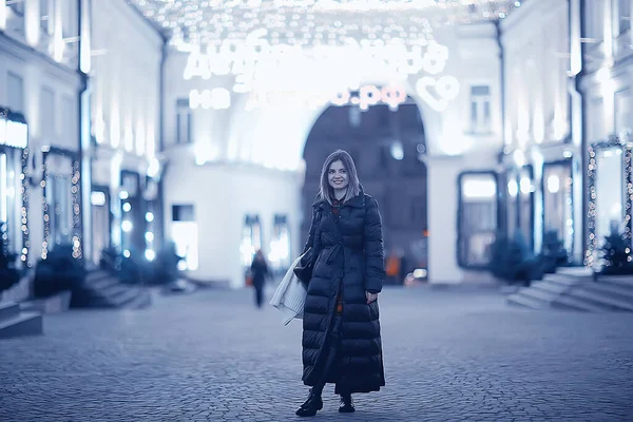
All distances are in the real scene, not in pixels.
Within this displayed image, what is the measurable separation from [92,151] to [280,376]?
57.0ft

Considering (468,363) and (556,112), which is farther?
(556,112)

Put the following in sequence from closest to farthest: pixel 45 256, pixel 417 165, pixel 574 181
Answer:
pixel 45 256, pixel 574 181, pixel 417 165

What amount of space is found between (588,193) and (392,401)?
17202 millimetres

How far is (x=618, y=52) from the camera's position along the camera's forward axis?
76.4 feet

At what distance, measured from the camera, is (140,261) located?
97.9 ft

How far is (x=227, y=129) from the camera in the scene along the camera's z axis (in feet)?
115

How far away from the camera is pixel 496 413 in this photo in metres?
7.91

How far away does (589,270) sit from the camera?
75.4 feet

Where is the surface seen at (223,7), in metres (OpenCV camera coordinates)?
(-2.51, -5.47, 28.83)

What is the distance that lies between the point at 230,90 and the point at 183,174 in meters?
3.20

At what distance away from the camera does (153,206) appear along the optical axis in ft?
114

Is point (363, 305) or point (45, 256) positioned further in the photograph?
point (45, 256)

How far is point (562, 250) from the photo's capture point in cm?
2491

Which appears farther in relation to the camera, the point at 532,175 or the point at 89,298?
the point at 532,175

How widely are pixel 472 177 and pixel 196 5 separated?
415 inches

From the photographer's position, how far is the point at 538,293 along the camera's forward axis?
2217 centimetres

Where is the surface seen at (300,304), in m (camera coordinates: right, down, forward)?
(-0.12, 0.70, 8.09)

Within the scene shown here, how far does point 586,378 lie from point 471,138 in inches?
951

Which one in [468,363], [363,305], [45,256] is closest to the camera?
[363,305]

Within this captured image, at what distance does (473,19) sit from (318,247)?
85.2 feet

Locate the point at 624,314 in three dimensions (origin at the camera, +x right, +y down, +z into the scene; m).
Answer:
(5.05, 1.71, 17.59)

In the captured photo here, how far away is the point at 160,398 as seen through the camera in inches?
355
